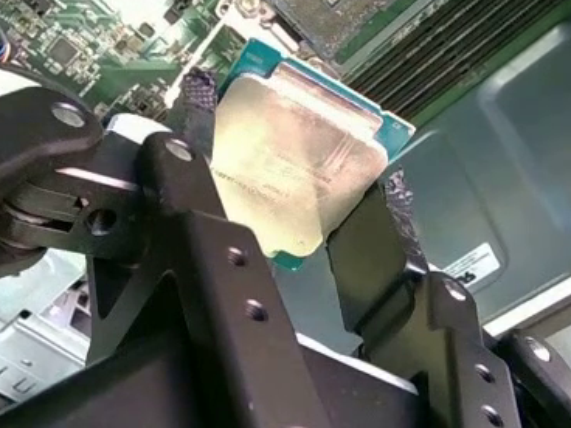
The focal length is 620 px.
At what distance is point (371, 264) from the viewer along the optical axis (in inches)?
5.56

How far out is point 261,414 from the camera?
0.064m

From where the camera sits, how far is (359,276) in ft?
0.471

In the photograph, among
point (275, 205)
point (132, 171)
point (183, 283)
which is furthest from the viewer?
point (275, 205)

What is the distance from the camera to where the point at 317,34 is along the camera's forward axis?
303mm

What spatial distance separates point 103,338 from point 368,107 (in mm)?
79

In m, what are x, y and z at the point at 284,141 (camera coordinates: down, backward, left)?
(-0.017, -0.142, 0.000)

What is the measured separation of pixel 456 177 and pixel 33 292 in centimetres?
21.0

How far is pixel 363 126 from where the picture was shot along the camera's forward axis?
14.2 centimetres

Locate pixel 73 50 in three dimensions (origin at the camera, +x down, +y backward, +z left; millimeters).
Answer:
(-84, -306, 108)

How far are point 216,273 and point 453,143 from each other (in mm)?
254

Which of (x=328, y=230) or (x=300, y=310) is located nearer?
(x=328, y=230)

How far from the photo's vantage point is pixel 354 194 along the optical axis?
15.2 cm

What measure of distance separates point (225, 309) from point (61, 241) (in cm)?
4.0

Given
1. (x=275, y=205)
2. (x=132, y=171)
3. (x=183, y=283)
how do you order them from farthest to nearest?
(x=275, y=205)
(x=132, y=171)
(x=183, y=283)

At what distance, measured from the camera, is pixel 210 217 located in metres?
0.091

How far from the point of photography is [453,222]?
0.909ft

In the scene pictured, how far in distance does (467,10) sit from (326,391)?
0.261 meters

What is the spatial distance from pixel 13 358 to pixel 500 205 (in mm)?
255

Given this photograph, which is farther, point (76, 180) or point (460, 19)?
point (460, 19)

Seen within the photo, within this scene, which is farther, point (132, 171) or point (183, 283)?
point (132, 171)

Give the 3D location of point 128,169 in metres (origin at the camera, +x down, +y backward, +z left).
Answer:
(-0.008, -0.107, 0.028)

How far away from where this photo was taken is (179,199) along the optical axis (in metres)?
0.096
